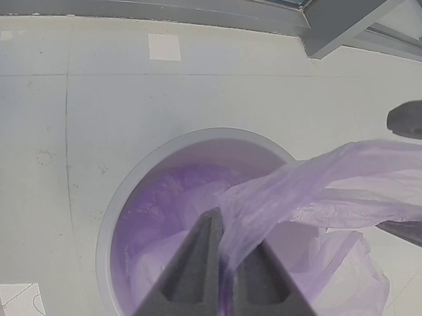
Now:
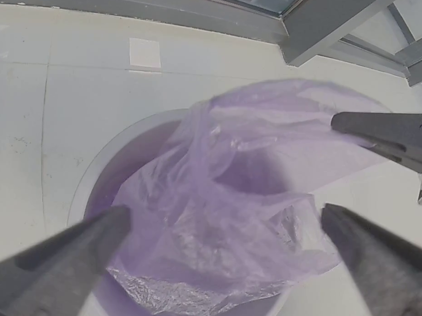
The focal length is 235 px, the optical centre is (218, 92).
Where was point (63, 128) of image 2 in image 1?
[86, 137]
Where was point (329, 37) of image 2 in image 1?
[353, 28]
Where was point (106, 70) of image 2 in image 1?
[126, 76]
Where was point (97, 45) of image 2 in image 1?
[115, 51]
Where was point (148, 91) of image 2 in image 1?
[169, 94]
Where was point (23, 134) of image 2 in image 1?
[47, 145]
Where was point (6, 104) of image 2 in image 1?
[28, 117]
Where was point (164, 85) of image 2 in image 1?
[185, 88]
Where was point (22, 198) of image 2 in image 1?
[50, 209]
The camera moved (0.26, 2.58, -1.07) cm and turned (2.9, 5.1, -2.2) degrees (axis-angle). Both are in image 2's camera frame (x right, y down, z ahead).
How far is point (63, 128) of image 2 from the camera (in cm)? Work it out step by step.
Same point in image 1: (86, 137)
Lens distortion: too large to triangulate
Depth ~ 35.3 cm
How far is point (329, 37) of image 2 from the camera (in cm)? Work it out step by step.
Same point in image 1: (353, 28)
Lens distortion: too large to triangulate
Depth ~ 61.4 cm
